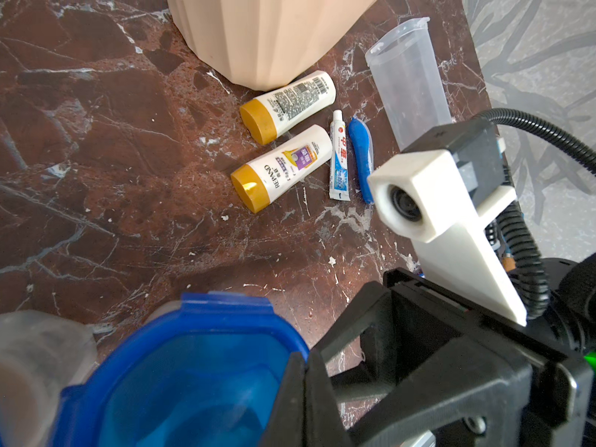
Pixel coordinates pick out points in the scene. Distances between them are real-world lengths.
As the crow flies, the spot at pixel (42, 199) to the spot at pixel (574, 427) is 31.3 cm.
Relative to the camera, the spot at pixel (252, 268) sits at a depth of 24.7 cm.
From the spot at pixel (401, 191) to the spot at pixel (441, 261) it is 4.6 cm.
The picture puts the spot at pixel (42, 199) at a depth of 18.5 cm.
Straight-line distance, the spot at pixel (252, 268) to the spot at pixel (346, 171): 15.9 cm.
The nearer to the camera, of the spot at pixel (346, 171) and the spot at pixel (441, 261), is the spot at pixel (441, 261).
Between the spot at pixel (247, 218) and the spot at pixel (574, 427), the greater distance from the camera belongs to the spot at pixel (247, 218).
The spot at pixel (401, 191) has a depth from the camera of 10.7 cm.
